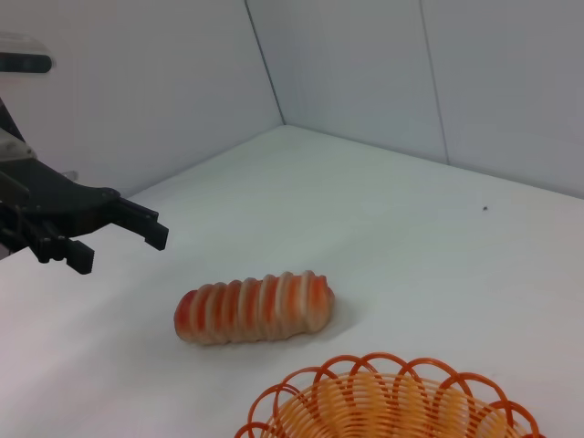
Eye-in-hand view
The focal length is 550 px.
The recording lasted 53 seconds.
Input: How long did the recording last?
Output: The recording lasted 53 seconds.
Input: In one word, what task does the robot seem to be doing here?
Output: Picking
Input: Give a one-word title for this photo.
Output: Tabletop
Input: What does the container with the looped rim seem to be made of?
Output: Woven wicker or plastic strands
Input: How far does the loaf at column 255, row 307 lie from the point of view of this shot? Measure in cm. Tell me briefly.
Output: Roughly 45.7 centimeters from the viewpoint.
